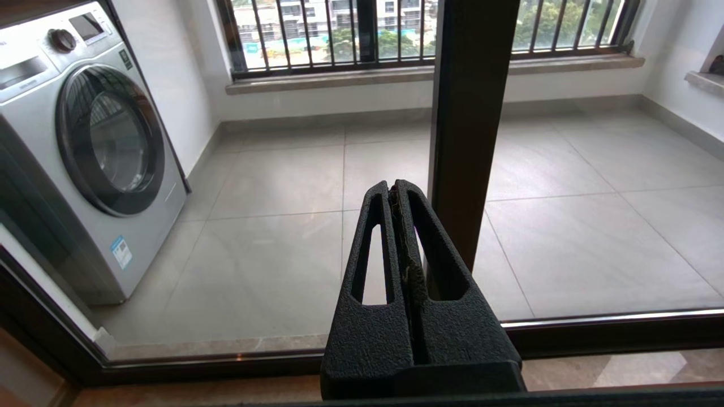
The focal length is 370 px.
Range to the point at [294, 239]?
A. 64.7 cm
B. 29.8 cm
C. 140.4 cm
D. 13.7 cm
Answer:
C. 140.4 cm
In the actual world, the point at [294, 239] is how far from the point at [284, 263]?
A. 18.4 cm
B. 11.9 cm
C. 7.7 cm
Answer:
B. 11.9 cm
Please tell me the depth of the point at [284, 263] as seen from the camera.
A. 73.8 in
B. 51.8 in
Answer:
B. 51.8 in
